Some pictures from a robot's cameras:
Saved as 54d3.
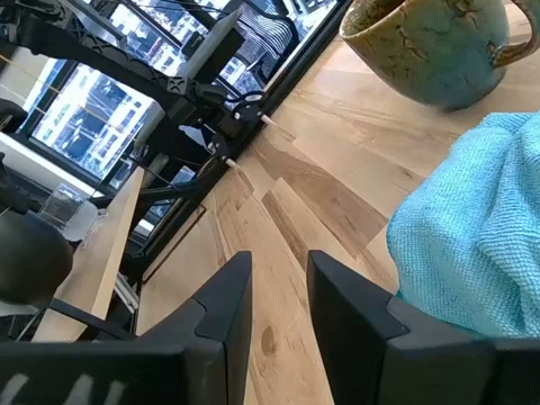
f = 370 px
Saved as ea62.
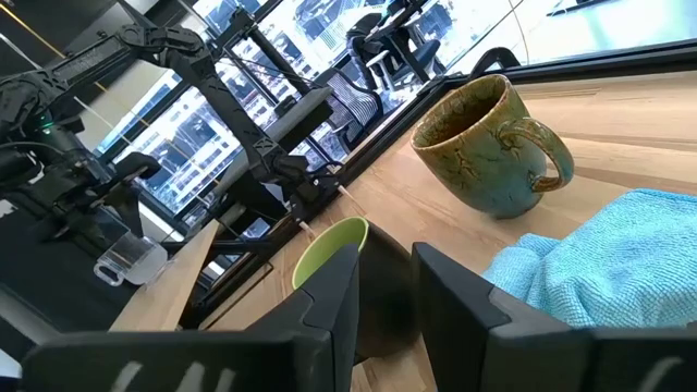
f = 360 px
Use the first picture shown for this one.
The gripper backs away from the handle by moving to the left.
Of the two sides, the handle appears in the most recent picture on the right.
